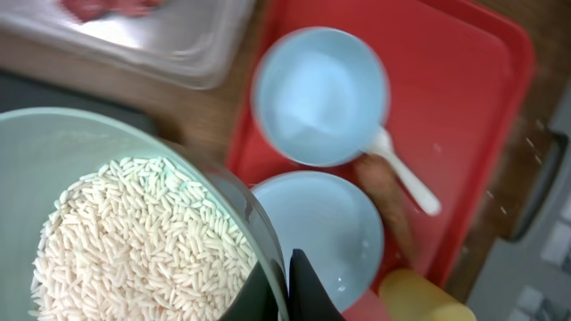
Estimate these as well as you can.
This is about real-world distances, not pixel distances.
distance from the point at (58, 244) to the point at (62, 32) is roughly 22.7 cm
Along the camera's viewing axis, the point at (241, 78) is 28.5 cm out.
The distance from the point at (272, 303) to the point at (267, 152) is 23.8 cm.
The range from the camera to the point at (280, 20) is 27.8 cm.
